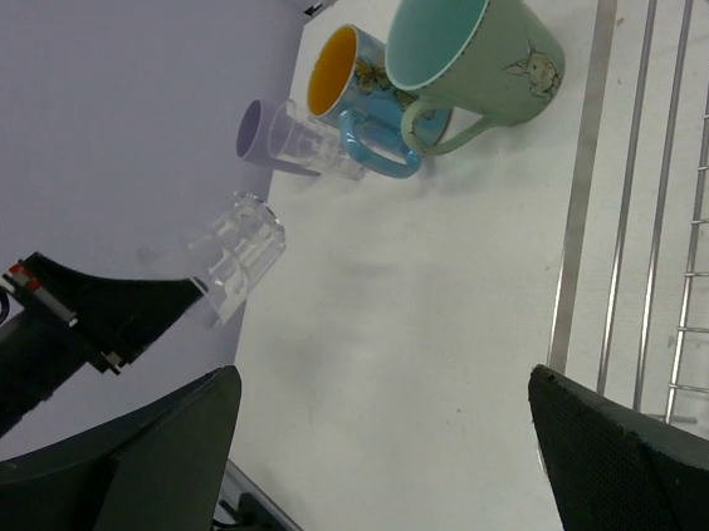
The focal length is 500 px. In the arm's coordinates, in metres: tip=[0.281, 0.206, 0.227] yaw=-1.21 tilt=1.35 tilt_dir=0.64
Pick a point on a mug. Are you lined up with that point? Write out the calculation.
Mug: at (483, 57)
Spot straight below the gripper: (680, 420)
Error right in the image ≈ -0.038 m
Error up in the image ≈ 0.229 m
Image right, in the arm's axes = (cos(yaw), sin(yaw)) = (cos(-1.21), sin(-1.21)) = (0.353, -0.936)
Image up, in the arm's axes = (-sin(yaw), cos(yaw)) = (0.936, 0.353)
Move = error right × image right + error up × image up = -0.038 × (0.353, -0.936) + 0.229 × (0.936, 0.353) = (0.201, 0.116) m
Target = tip + move = (0.281, 0.206) + (0.201, 0.116) = (0.482, 0.322) m
Distance to move = √(0.201² + 0.116²) = 0.232 m
Lined up (within 0.02 m)? 0.232 ≥ 0.02, so no
